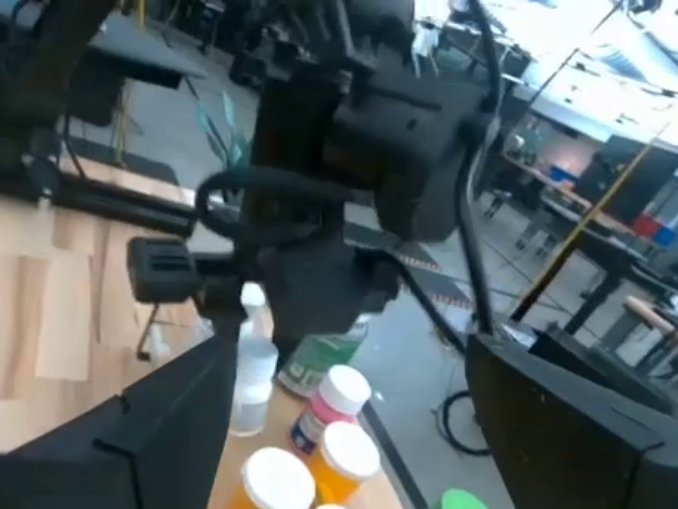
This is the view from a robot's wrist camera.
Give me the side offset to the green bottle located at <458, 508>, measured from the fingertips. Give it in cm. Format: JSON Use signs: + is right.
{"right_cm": 7.8}
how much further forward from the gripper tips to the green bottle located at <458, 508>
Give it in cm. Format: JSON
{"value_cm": 12.4}
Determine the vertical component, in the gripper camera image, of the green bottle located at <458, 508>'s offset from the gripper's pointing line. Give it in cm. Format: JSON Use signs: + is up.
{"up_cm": -18.3}
